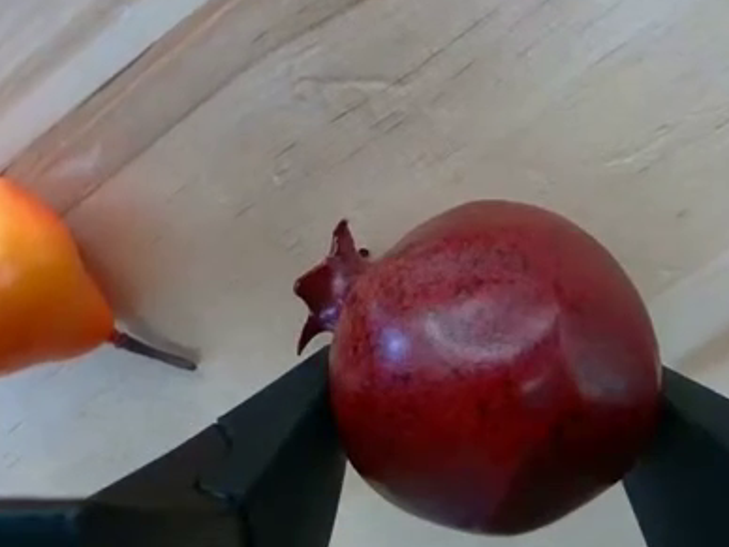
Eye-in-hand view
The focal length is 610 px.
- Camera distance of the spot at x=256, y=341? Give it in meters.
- 0.120 meters.
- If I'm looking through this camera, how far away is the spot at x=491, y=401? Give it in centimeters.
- It's 6.9 centimeters away.
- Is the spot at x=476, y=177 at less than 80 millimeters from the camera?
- No.
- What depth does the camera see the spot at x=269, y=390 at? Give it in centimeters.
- The depth is 8.4 centimeters.
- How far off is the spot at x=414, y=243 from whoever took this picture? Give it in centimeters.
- That's 7.9 centimeters.
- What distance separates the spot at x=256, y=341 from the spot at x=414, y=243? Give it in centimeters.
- 5.2 centimeters or so.
